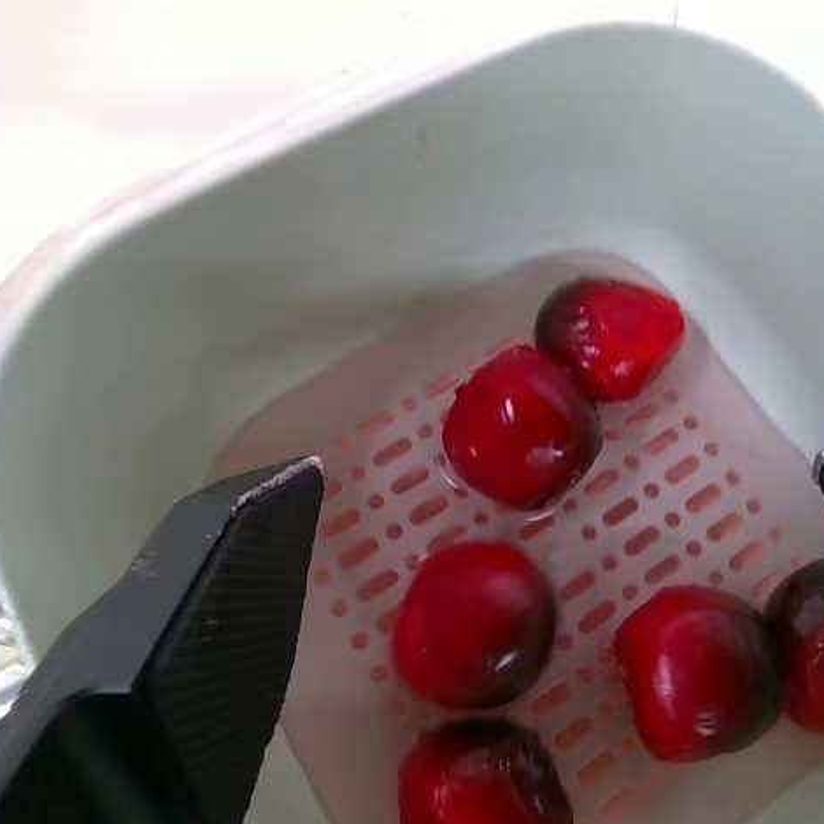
what is distance of the red cherry at [695, 653] to the camera
I need it in centimetres.
Answer:
12.3 cm
Would the red cherry at [695, 653] go between two walls 1 cm apart? (Y/N)
Answer:
N
